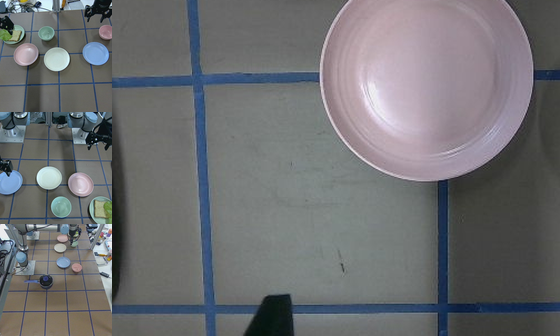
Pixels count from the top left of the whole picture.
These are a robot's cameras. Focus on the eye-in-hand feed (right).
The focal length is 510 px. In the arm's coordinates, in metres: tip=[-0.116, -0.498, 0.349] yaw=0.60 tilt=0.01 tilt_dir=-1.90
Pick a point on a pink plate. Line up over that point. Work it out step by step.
Pink plate: pixel (426, 71)
Going straight down, the gripper lands at: (421, 136)
Gap right in the image ≈ 0.005 m
Gap up in the image ≈ 0.064 m
Image right, in the arm's axes = (cos(yaw), sin(yaw)) = (cos(0.60), sin(0.60)) = (0.825, 0.565)
Image up, in the arm's axes = (-sin(yaw), cos(yaw)) = (-0.565, 0.825)
Move = gap right · image right + gap up · image up = 0.005 · (0.825, 0.565) + 0.064 · (-0.565, 0.825) = (-0.032, 0.056) m
Target = tip + move = (-0.116, -0.498) + (-0.032, 0.056) = (-0.148, -0.442) m
Length of the move = √((-0.032)² + 0.056²) = 0.064 m
Lined up before moving (within 0.02 m)? 0.064 ≥ 0.02, so no
